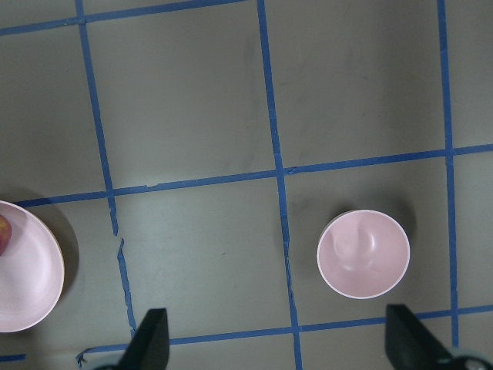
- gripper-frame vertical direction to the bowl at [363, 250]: Down.
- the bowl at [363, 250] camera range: 51.7 centimetres.
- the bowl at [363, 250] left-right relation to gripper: Right.
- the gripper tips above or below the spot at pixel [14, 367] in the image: Above.
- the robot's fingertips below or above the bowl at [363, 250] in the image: Below.
